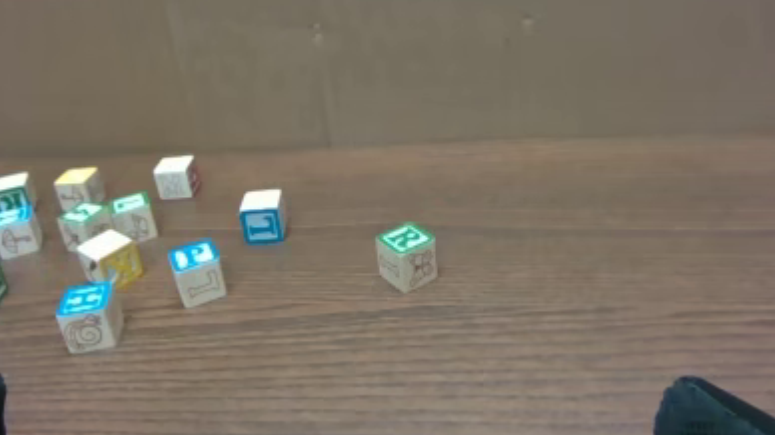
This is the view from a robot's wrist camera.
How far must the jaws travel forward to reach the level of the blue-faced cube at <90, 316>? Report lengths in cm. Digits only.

24.7

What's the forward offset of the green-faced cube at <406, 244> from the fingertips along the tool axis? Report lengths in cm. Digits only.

28.8

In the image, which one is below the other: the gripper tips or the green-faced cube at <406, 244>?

the gripper tips

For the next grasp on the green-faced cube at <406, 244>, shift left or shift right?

right

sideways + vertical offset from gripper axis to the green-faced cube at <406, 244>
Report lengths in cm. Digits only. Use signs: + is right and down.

(3.4, 14.5)

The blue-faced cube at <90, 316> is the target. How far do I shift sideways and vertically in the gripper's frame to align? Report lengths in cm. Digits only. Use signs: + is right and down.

(-15.9, 17.2)

